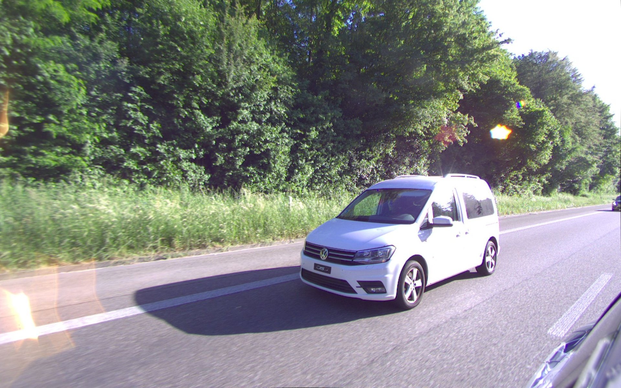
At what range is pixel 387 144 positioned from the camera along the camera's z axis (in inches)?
739

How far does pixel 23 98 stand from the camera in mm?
8800

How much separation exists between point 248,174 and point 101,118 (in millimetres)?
5154

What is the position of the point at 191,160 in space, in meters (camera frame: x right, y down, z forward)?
(-4.93, -1.22, 13.81)

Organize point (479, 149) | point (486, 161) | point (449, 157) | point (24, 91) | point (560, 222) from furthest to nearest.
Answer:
point (486, 161)
point (479, 149)
point (449, 157)
point (560, 222)
point (24, 91)

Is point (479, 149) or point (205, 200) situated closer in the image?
point (205, 200)

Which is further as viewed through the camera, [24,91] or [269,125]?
[269,125]

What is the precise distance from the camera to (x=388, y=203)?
21.3ft

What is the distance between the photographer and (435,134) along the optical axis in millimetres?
21257

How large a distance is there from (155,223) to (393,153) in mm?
14532

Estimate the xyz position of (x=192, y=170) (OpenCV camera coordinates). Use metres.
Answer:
(-4.17, -0.71, 11.79)

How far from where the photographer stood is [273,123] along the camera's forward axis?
544 inches

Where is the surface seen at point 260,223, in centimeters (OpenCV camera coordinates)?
(-130, 91, 909)

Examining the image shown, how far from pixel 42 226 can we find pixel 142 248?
1.81 meters

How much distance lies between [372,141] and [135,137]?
465 inches

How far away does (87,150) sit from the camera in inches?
373

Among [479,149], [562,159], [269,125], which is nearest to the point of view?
[269,125]

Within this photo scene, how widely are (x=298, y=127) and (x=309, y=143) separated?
4.26 ft

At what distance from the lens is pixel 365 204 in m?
5.86

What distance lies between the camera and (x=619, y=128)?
60314mm

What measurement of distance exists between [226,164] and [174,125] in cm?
235

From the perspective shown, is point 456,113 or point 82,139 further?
point 456,113

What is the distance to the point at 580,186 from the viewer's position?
163 ft
